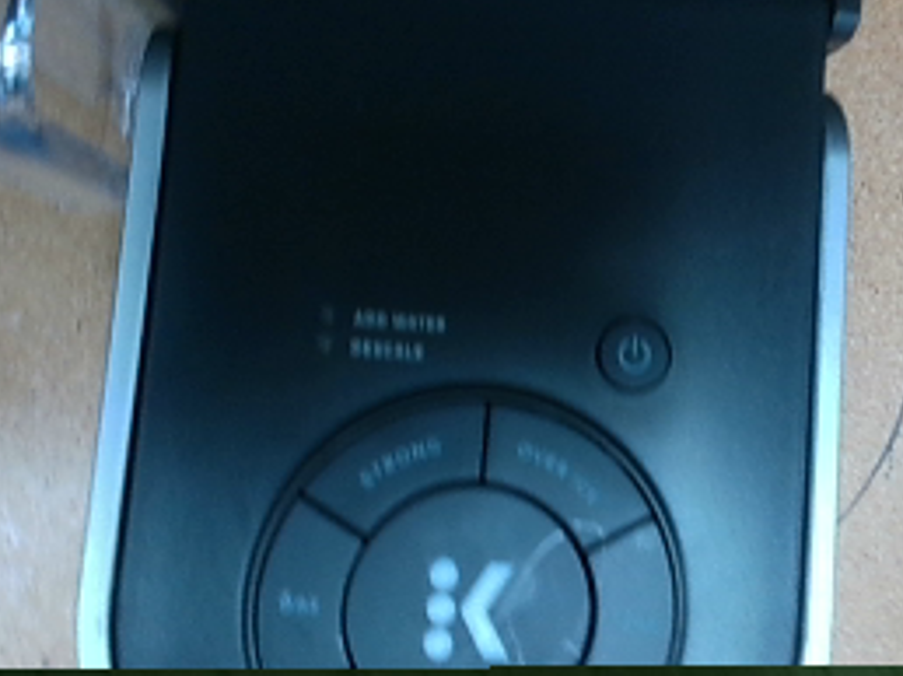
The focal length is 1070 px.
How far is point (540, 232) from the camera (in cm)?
17.6
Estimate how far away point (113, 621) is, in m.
0.164
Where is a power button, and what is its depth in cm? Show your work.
Pixel: (635, 355)
Edge pixels: (600, 355), (670, 355)
Apparent size = 670 − 600 = 70 px
True size ≈ 1.2 cm
Depth = focal length × true size / apparent size = 1070 × 1.2 / 70 = 18.3 cm
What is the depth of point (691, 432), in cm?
17.6
